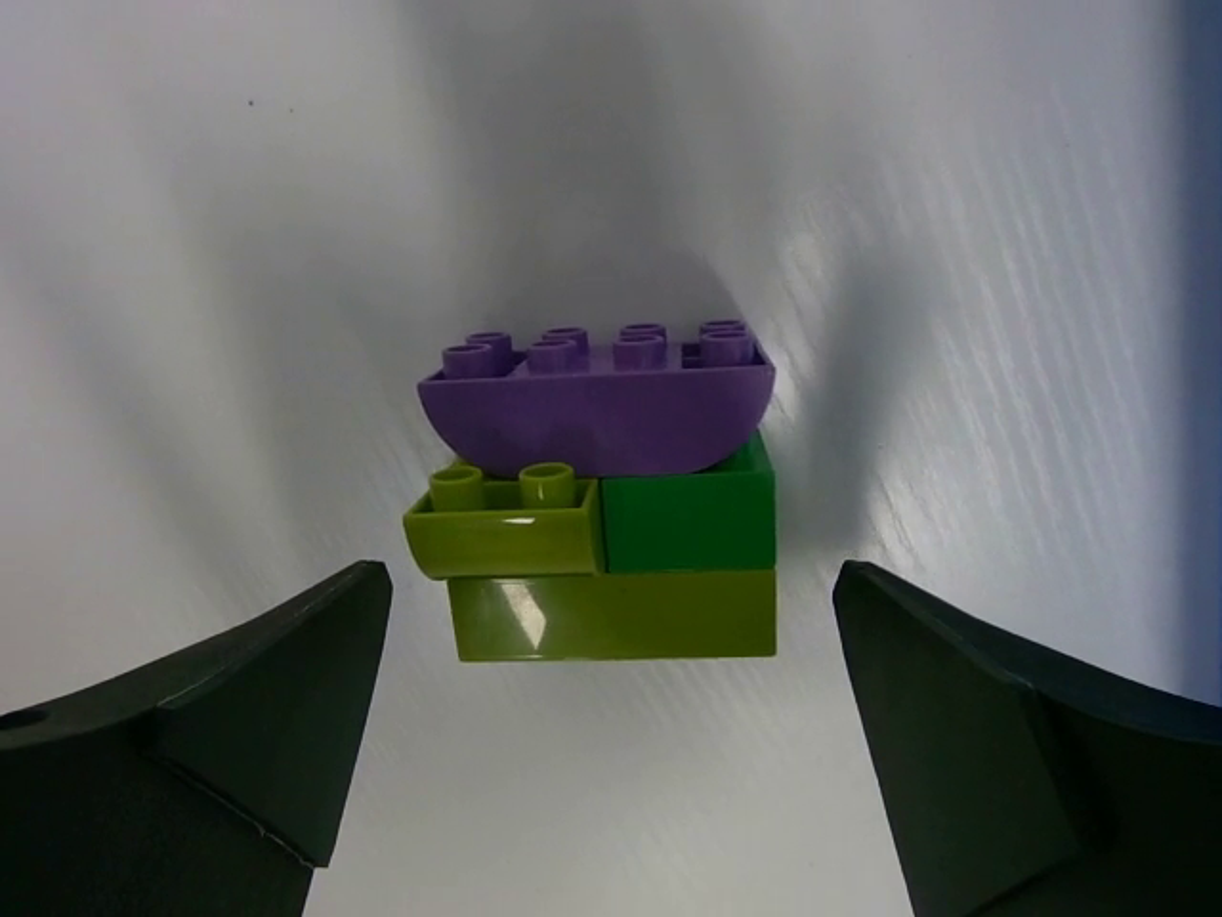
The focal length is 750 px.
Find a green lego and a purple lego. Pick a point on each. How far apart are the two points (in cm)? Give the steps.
Green lego: at (715, 612), depth ≈ 14.3 cm
Purple lego: at (631, 405), depth ≈ 13.1 cm
Offset across the image ≈ 4.2 cm
Depth offset = 14.3 - 13.1 = 1.2 cm
Total distance = √(offset across the image² + depth offset²) = √(4.2² + 1.2²) = 4.4 cm
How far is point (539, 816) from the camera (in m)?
0.199
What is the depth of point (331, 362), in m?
0.164
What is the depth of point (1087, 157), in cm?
14.1
